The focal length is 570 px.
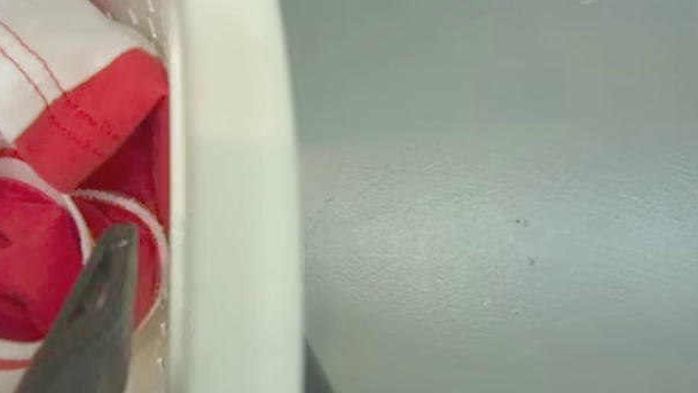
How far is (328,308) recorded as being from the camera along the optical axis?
0.775 feet

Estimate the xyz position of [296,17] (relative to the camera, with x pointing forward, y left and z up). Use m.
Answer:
(0.243, 0.022, 0.075)

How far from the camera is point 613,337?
0.252 m

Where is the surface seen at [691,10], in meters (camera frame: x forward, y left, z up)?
(0.265, -0.131, 0.072)

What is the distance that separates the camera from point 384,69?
0.813 ft

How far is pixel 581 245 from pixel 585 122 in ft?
0.161

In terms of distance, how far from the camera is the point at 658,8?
0.863 feet

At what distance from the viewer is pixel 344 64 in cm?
24.5

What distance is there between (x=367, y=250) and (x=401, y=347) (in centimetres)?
4.1

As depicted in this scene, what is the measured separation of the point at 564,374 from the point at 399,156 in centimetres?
10.7

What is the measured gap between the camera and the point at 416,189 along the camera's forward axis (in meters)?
0.248

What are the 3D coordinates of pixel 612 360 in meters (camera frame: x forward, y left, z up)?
(0.251, -0.100, -0.065)

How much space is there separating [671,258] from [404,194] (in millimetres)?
105

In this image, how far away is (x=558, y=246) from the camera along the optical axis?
25.3 cm

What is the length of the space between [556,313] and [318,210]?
0.334 feet

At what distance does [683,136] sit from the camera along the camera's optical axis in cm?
26.1

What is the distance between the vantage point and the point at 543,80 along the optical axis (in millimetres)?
256

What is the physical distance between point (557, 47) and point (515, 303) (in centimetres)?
10.4
